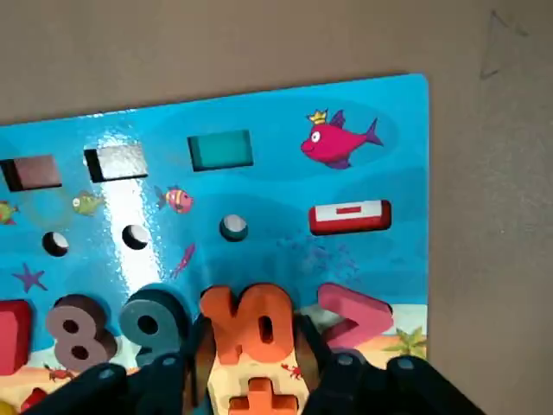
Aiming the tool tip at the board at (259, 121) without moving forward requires 0 cm to the right and 9 cm up.
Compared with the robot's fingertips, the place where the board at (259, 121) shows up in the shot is higher.
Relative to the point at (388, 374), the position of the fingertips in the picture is higher.
